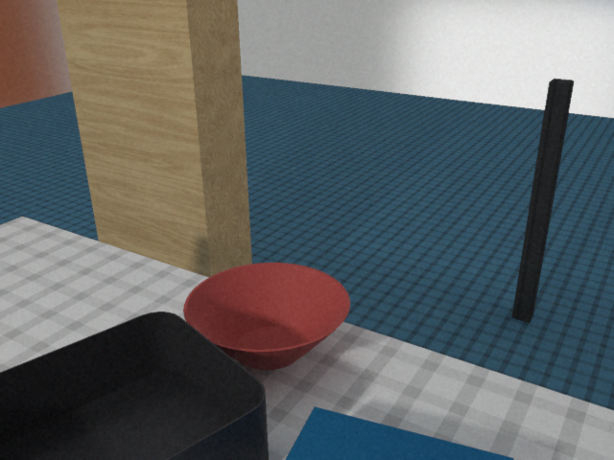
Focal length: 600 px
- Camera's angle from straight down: 65°
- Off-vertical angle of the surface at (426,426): 90°
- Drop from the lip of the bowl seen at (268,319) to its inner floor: 62 millimeters
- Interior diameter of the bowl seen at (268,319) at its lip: 183 millimeters
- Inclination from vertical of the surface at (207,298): 39°
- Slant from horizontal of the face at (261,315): 49°
